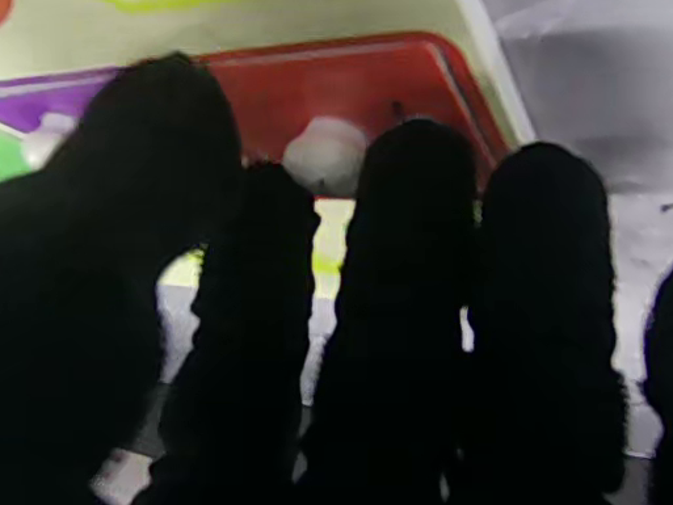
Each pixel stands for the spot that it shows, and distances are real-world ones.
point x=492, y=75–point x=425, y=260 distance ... 1 in
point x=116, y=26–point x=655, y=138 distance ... 3 in
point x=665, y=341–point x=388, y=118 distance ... 2 in
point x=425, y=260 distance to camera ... 4 in
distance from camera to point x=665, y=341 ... 4 in
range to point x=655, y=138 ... 5 in
